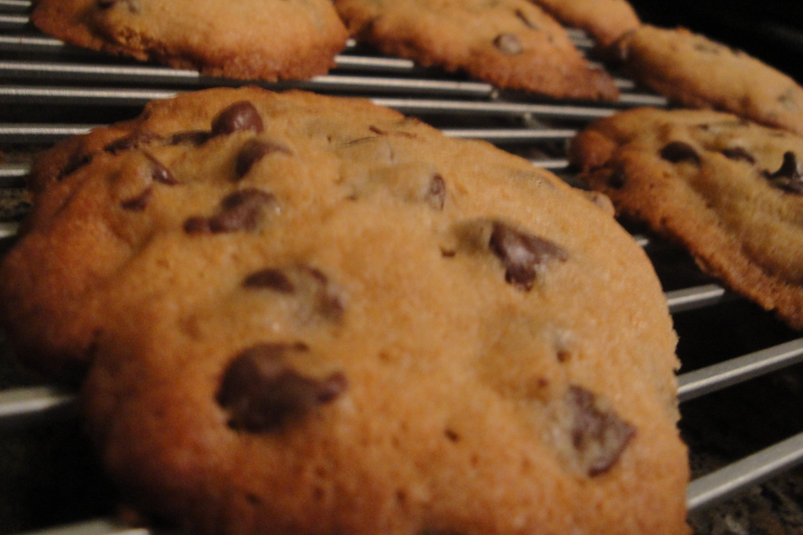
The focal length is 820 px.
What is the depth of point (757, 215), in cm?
14.5
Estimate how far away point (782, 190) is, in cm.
14.7
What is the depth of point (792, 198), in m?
0.15
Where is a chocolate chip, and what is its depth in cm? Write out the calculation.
Pixel: (272, 389)
Endpoints: (216, 395), (346, 382)
Apparent size = √((346 − 216)² + (395 − 382)²) = 131 px
Physical size ≈ 1.4 cm
Distance = focal length × physical size / apparent size = 820 × 1.4 / 131 = 8.8 cm
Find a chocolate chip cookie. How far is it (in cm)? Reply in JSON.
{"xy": [184, 7], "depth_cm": 15.9}
